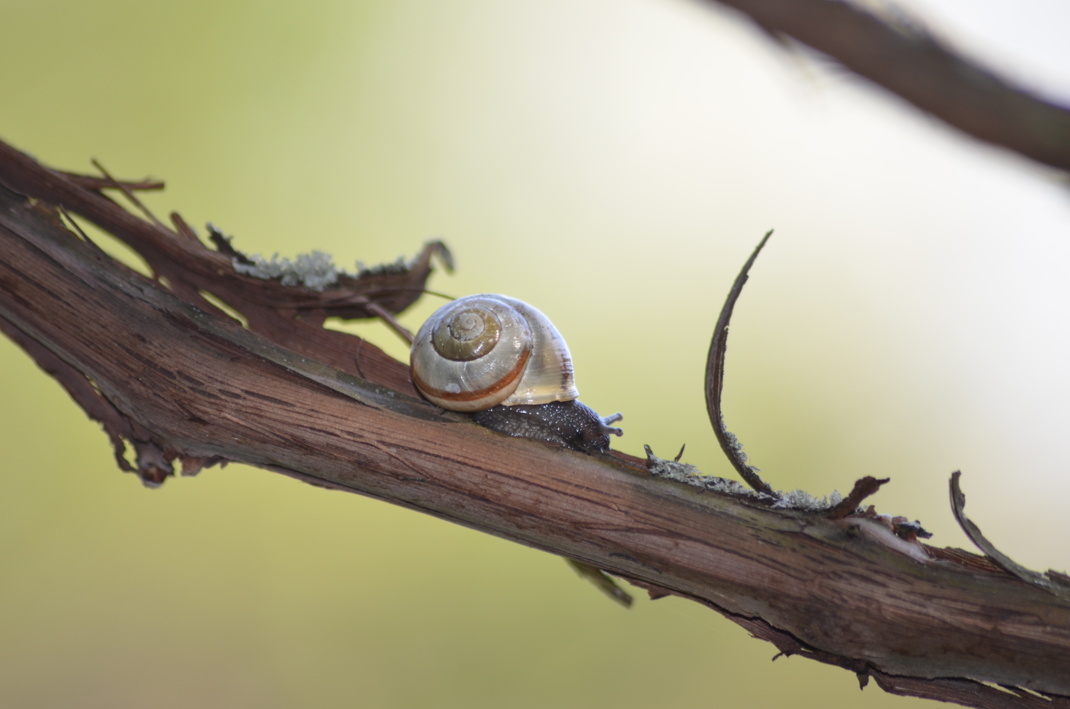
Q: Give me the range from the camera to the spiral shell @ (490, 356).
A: That's 91 millimetres.
